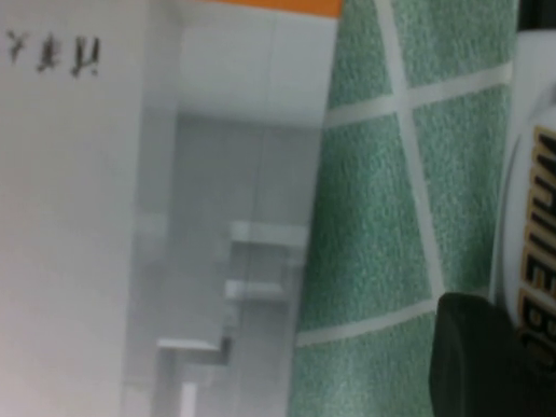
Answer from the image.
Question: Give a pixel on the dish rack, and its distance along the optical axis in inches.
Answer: No dish rack in view, so I can't say.

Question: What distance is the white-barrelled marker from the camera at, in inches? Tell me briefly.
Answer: Approximately 4 in.

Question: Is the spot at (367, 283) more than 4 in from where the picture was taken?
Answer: Yes.

